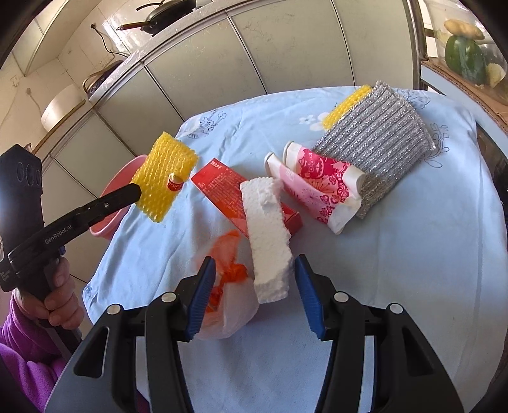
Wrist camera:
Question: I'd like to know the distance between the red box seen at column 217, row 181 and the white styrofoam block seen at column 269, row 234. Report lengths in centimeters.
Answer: 10.1 cm

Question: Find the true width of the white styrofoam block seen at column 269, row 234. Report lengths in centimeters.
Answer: 2.6 cm

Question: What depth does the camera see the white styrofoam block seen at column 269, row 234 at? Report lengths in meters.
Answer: 0.126 m

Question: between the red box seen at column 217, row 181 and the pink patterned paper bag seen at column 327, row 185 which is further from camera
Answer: the red box

